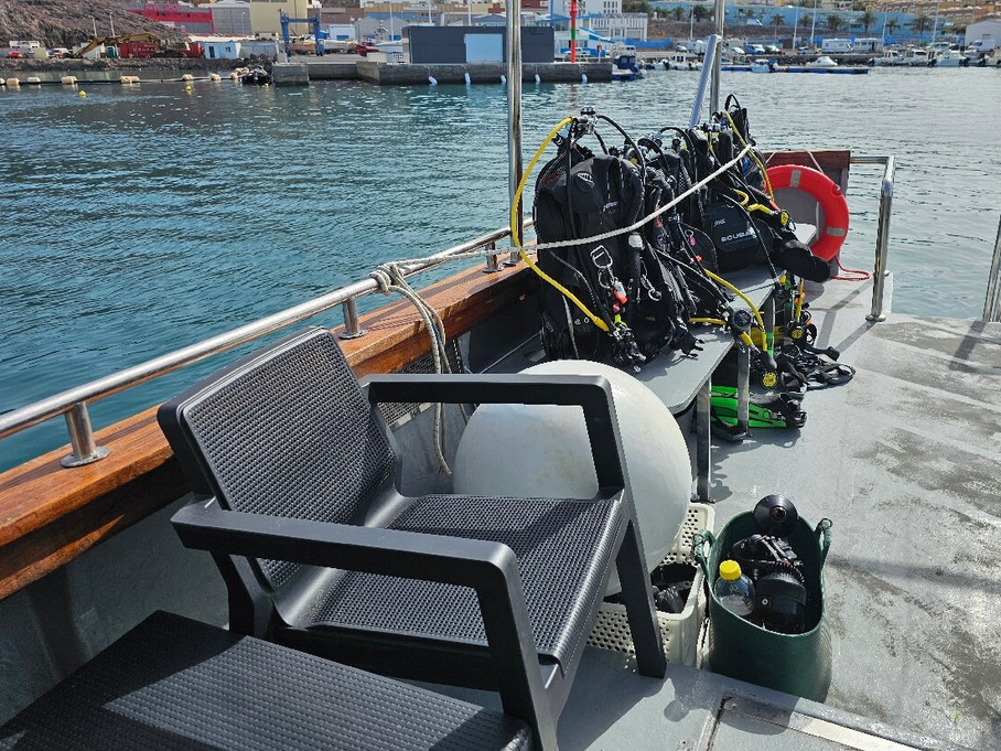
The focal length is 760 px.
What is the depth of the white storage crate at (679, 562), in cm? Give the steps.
Edges: (696, 502), (697, 669)
Physical span: about 39.4 cm
Span in the image = sqrt((697 - 696)^2 + (669 - 502)^2) = 167 px
Depth = focal length * physical span / span in the image = 760 * 39.4 / 167 = 179.3 cm
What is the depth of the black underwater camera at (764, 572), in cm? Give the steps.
Edges: (767, 495), (786, 634)
Physical span: about 34.6 cm
Span in the image = sqrt((786 - 767)^2 + (634 - 495)^2) = 140 px
Depth = focal length * physical span / span in the image = 760 * 34.6 / 140 = 187.8 cm
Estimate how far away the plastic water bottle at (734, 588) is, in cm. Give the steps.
Edges: (734, 560), (734, 614)
Physical span: about 13.3 cm
Span in the image = 614 - 560 = 54 px
Depth = focal length * physical span / span in the image = 760 * 13.3 / 54 = 187.2 cm
